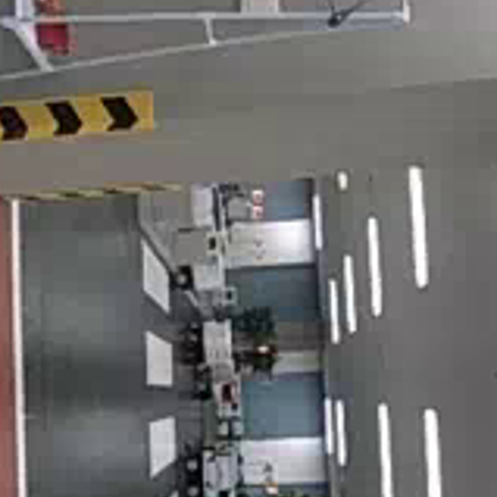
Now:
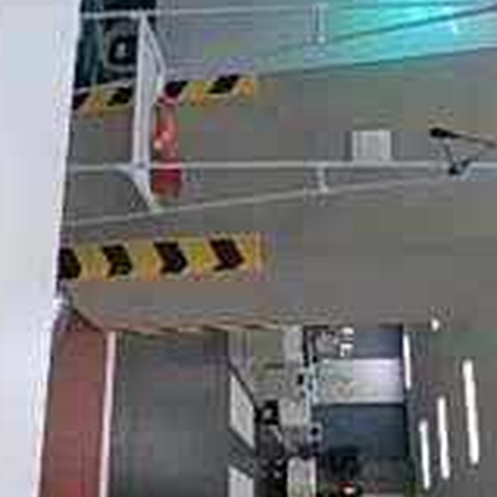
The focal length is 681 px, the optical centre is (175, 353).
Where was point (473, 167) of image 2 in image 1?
[352, 17]
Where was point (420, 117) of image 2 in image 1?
out of view
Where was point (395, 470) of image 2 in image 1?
[307, 328]
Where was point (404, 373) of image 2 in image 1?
[314, 234]
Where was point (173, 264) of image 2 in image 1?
[67, 125]
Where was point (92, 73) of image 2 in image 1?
out of view
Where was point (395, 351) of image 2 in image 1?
[305, 213]
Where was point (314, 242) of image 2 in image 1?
[206, 98]
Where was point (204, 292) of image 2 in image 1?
[102, 153]
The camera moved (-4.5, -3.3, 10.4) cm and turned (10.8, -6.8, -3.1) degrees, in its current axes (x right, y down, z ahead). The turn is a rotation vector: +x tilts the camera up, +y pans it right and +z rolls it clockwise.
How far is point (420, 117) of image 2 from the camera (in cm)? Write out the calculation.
In image 1: out of view, so can't triangulate
Depth by eye ≈ 217.9 cm
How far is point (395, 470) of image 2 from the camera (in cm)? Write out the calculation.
In image 1: (307, 328)
Lens distortion: small
Without the rotation = (307, 328) rotated by (-10.8, 6.8, 3.1) degrees = (393, 468)
Parallax in x = 393 - 395 = -2 px, too small to triangulate
Depth by eye ≈ 1282.0 cm
